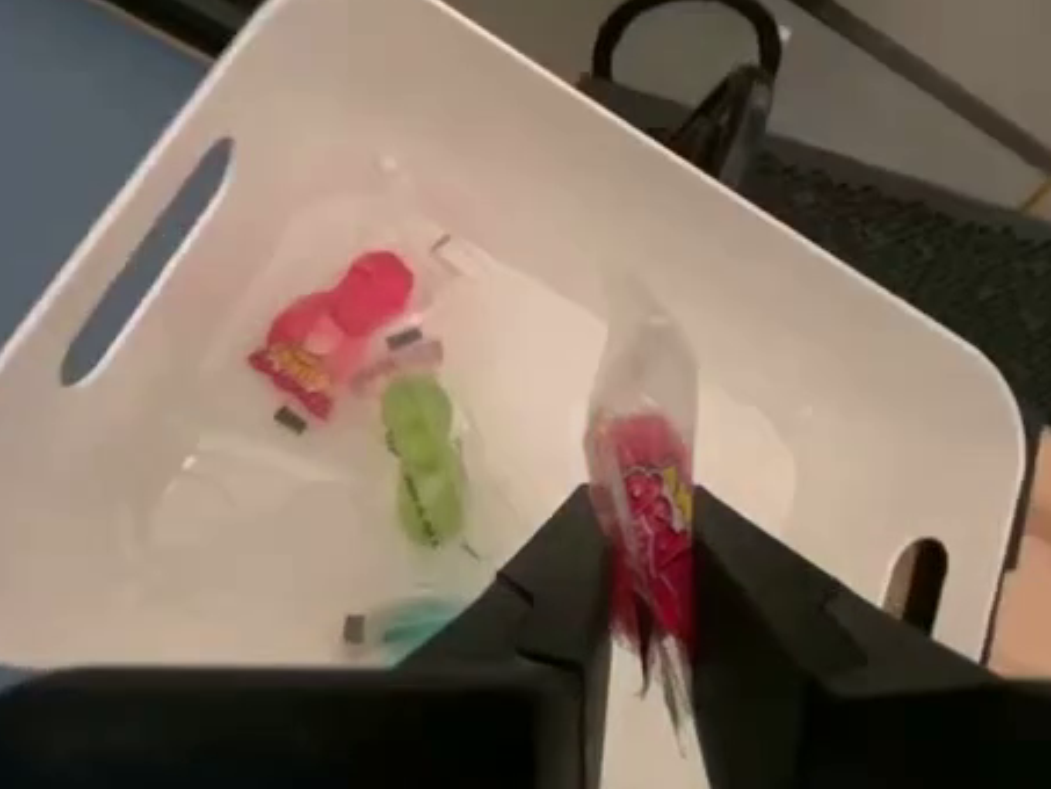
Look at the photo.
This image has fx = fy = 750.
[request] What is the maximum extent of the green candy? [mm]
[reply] approximately 47 millimeters
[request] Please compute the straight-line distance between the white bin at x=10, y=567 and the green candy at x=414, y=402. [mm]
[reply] approximately 98 millimeters
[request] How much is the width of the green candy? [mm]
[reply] approximately 16 millimeters
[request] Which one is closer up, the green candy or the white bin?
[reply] the white bin
